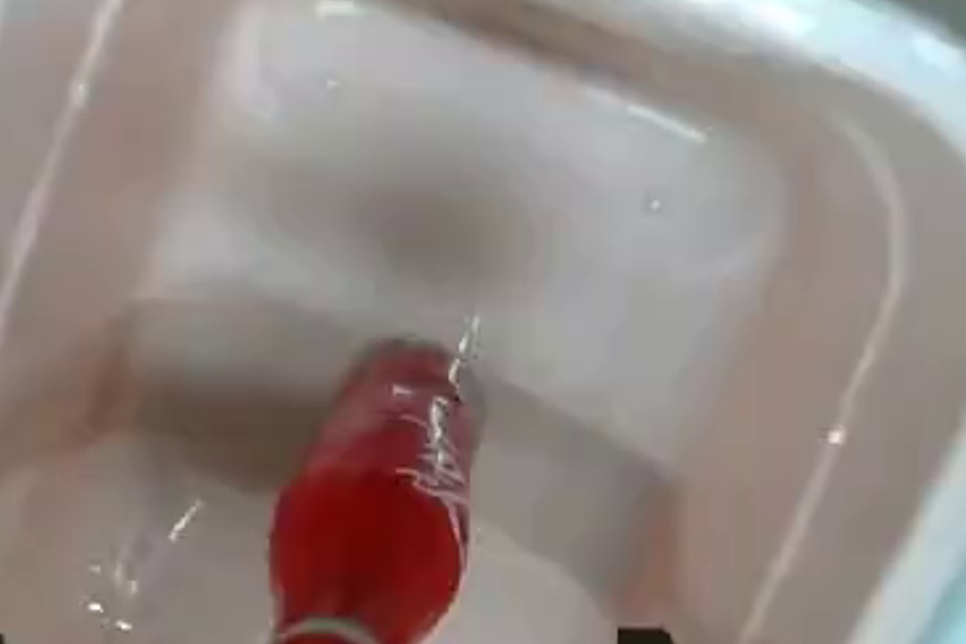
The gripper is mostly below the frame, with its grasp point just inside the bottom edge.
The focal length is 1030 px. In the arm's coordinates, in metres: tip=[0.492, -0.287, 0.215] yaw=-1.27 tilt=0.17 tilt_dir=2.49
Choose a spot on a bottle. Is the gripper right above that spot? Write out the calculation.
Bottle: at (370, 518)
Going straight down, the gripper lands at: (436, 312)
Gap right in the image ≈ -0.006 m
Gap up in the image ≈ -0.021 m
Image right, in the arm's axes = (cos(yaw), sin(yaw)) = (cos(-1.27), sin(-1.27)) = (0.296, -0.955)
Image up, in the arm's axes = (-sin(yaw), cos(yaw)) = (0.955, 0.296)
Move = gap right × image right + gap up × image up = -0.006 × (0.296, -0.955) + (-0.021) × (0.955, 0.296) = (-0.022, 0.000) m
New position = tip + move = (0.492, -0.287) + (-0.022, 0.000) = (0.470, -0.287) m
Length of the move = √((-0.022)² + 0.000²) = 0.022 m
Lined up (within 0.02 m)? 0.022 ≥ 0.02, so no
